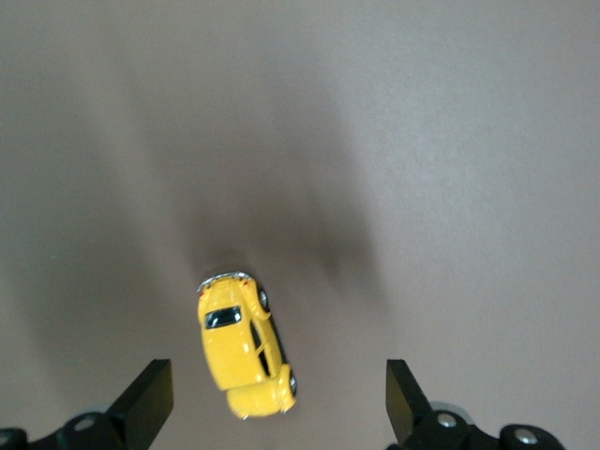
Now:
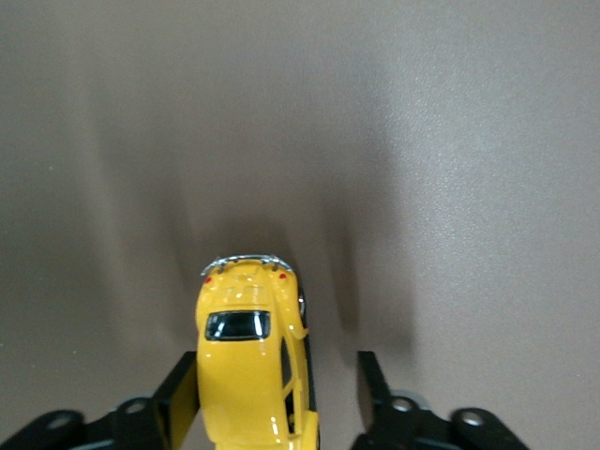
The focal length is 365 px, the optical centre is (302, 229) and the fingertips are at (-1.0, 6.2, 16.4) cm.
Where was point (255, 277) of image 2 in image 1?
[229, 287]
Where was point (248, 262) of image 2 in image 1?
[224, 278]
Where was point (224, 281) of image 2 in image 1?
[212, 292]
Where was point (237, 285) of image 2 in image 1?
[220, 293]
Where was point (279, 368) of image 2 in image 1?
[251, 339]
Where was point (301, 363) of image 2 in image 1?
[268, 333]
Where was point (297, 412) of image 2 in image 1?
[270, 363]
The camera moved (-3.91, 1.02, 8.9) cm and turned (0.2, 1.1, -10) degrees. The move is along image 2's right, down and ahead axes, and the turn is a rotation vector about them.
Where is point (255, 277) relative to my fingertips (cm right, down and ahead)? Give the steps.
In image 1: (229, 287)
Lens distortion: small
Without the rotation = (229, 287) rotated by (-0.2, -1.1, 10) degrees = (213, 274)
Shift in x = 213 − 255 = -42 px
Pixels from centre = 213 − 302 = -89 px
Depth = (focal length × move right − pixels from centre × move ahead) ÷ shift = (365 × (-3.91) − (-89) × 8.9) ÷ (-42) = (-1427.15 − (-792.1)) ÷ (-42) = -635.05 ÷ (-42) = 15.1 cm
Right of the camera = (x − centre x) × depth ÷ focal length = (255 − 302) × 15.1 ÷ 365 = -1.9 cm
Down from the camera = (y − centre y) × depth ÷ focal length = (277 − 229) × 15.1 ÷ 365 = 2.0 cm
From the fingertips = (right, down, depth) − fingertips = (-1.9, 2.0, 15.1) − (-1.0, 6.2, 16.4) = (-0.9, -4.2, -1.3) cm
Between the fingers? no
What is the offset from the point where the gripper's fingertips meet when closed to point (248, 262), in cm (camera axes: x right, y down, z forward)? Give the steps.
In image 1: (224, 278)
Lens distortion: small
Without the rotation = (224, 278) rotated by (-0.2, -1.1, 10) degrees = (209, 265)
Shift in x = 209 − 248 = -39 px
Pixels from centre = 209 − 302 = -93 px
Depth = (focal length × move right − pixels from centre × move ahead) ÷ shift = (365 × (-3.91) − (-93) × 8.9) ÷ (-39) = (-1427.15 − (-827.7)) ÷ (-39) = -599.45 ÷ (-39) = 15.4 cm
Right of the camera = (x − centre x) × depth ÷ focal length = (248 − 302) × 15.4 ÷ 365 = -2.3 cm
Down from the camera = (y − centre y) × depth ÷ focal length = (262 − 229) × 15.4 ÷ 365 = 1.4 cm
From the fingertips = (right, down, depth) − fingertips = (-2.3, 1.4, 15.4) − (-1.0, 6.2, 16.4) = (-1.3, -4.8, -1.0) cm
Between the fingers? no
